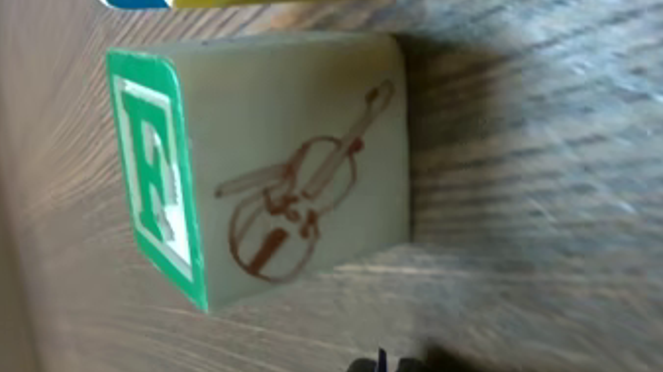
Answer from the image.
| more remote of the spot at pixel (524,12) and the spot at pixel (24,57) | the spot at pixel (24,57) |
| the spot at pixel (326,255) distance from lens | 8 centimeters |
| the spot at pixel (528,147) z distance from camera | 7 centimeters |
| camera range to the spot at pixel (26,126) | 43 centimeters |
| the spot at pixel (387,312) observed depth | 10 centimeters |
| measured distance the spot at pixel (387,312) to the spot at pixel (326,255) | 2 centimeters |
